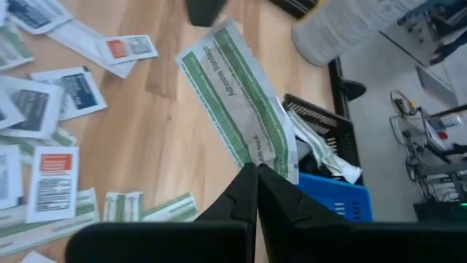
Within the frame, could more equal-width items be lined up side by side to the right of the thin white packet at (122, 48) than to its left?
yes
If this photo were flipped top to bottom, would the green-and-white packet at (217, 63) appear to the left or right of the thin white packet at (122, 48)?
right
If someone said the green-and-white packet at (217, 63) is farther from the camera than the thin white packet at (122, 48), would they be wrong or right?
wrong
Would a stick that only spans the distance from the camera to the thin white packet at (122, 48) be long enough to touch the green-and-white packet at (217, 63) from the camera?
yes
